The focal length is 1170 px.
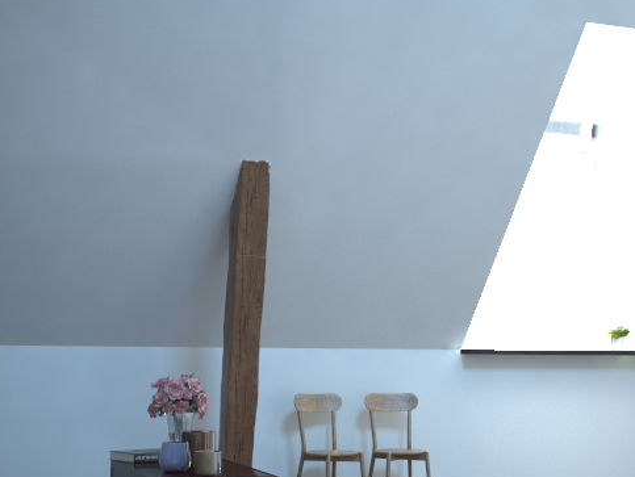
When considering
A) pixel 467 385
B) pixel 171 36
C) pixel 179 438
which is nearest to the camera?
pixel 179 438

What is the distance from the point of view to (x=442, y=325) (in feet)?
22.4

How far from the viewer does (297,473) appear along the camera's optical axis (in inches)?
252

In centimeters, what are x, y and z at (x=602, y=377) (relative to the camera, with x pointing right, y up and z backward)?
(181, -88, -729)

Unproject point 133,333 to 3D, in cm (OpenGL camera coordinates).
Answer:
(-98, -51, -627)

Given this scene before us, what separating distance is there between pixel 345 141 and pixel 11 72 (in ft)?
5.35

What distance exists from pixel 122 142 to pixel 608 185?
8.86 m

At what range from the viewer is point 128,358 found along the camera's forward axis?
631 cm

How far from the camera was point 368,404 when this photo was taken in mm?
6595

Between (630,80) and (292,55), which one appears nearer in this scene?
(292,55)

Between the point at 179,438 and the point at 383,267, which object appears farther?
the point at 383,267

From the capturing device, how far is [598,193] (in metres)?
13.3

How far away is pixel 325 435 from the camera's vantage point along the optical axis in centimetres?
664

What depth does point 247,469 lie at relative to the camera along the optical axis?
4.27m

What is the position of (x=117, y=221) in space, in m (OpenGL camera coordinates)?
(-0.98, 0.08, -5.83)

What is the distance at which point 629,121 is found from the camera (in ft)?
25.4

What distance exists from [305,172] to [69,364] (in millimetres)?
1619

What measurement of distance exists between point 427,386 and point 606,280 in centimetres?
1750

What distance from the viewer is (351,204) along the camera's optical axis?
612 centimetres

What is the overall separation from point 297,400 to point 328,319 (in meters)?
0.48

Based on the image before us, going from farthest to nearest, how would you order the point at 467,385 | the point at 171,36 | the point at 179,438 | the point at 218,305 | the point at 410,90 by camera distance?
the point at 467,385, the point at 218,305, the point at 410,90, the point at 171,36, the point at 179,438

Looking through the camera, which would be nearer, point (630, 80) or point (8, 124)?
point (8, 124)

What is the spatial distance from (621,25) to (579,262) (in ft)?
59.5
